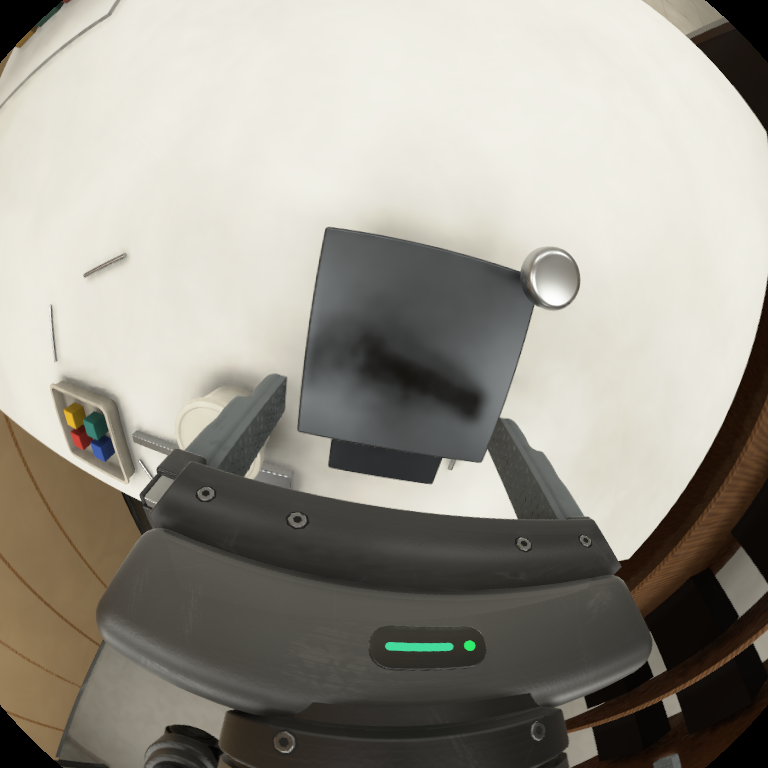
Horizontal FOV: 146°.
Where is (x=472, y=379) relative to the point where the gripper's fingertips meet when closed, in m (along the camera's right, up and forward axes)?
(0.045, 0.018, 0.013)

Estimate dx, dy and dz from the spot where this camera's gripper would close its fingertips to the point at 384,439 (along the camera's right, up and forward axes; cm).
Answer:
(-0.4, -1.8, 2.6)

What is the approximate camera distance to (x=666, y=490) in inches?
13.45

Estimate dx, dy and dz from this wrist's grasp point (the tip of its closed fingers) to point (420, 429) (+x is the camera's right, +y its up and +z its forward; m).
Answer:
(0.017, -0.011, 0.024)

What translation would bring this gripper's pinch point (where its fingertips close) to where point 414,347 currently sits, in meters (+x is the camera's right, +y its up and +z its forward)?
(0.012, 0.035, 0.007)

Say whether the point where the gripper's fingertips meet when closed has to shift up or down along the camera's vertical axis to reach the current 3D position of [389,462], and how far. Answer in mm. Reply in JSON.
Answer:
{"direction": "down", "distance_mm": 40}

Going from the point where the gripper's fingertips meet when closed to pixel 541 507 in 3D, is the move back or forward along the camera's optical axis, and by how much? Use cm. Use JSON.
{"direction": "back", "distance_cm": 5.7}

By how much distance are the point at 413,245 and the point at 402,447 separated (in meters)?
0.12

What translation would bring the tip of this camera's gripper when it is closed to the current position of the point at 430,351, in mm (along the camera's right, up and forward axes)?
(20, 33, 8)

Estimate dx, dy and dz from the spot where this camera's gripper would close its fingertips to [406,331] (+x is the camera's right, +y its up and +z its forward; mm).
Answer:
(7, 43, 4)

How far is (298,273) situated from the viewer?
0.23 m

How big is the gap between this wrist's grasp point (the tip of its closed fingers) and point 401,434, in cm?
3.0

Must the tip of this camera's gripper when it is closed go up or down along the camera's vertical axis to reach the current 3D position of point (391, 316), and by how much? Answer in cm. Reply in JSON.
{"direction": "up", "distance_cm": 5.1}

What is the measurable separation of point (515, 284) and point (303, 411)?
5.50 inches

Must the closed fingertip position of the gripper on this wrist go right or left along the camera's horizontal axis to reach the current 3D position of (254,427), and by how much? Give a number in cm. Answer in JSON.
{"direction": "left", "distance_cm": 5.4}

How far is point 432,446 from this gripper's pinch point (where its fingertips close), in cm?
4.4

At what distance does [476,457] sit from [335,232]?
0.16 metres

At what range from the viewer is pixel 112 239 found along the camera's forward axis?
210 millimetres

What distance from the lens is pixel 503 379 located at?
0.540 ft

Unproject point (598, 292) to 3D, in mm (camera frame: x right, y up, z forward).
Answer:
(205, 88, 229)
